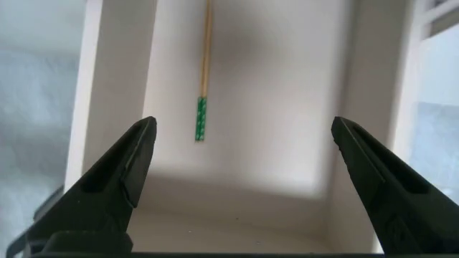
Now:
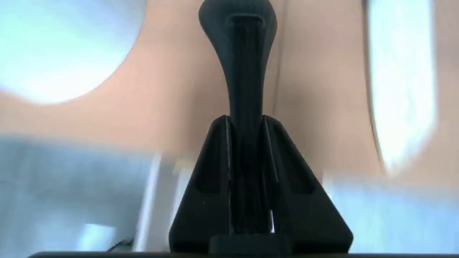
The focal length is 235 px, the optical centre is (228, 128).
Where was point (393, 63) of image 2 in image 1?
out of view
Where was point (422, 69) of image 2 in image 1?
out of view
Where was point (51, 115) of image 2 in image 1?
out of view
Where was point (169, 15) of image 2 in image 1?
out of view
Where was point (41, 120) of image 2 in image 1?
out of view
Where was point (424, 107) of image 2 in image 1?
out of view
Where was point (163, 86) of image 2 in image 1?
out of view
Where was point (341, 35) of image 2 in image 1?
out of view
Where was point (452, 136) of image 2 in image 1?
out of view
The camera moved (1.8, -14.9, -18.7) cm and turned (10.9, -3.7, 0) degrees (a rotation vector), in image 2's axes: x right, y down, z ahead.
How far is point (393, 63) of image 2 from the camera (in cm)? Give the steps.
Match in image 1: out of view, so can't triangulate
Estimated depth ≈ 18.8 cm
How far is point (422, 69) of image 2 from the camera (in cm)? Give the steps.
Match in image 1: out of view, so can't triangulate
Estimated depth ≈ 18.8 cm
